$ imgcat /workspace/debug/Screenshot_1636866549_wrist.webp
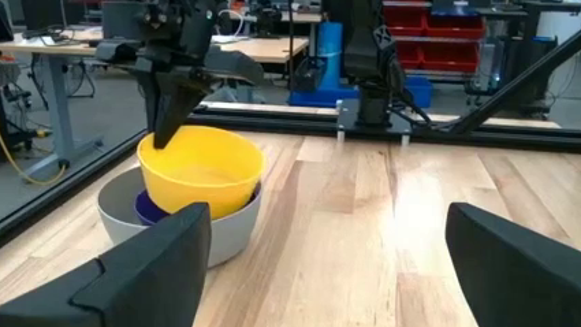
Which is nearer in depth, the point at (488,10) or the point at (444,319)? The point at (444,319).
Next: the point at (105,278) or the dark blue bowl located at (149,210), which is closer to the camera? The point at (105,278).
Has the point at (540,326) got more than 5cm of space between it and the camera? Yes.
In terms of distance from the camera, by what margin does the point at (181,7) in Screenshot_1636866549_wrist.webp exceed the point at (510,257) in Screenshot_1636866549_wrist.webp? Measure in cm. 31.7cm.
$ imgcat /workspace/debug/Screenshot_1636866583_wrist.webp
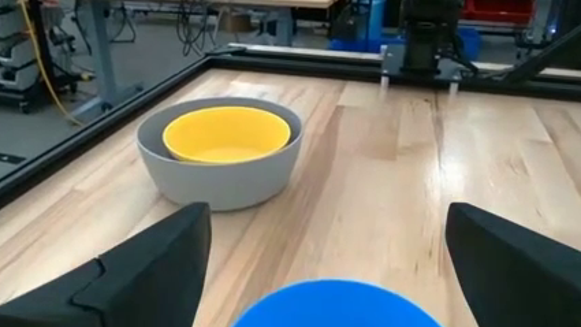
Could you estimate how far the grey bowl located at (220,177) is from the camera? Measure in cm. 36.6cm.
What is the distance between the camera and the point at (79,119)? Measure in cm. 268.1cm.
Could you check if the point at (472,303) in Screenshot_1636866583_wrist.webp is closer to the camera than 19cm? Yes.
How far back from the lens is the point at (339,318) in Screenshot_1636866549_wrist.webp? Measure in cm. 35.6cm.
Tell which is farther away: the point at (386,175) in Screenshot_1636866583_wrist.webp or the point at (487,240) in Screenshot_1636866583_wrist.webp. The point at (386,175) in Screenshot_1636866583_wrist.webp.
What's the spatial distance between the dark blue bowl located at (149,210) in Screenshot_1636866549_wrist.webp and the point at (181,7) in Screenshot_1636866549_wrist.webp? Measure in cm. 18.9cm.
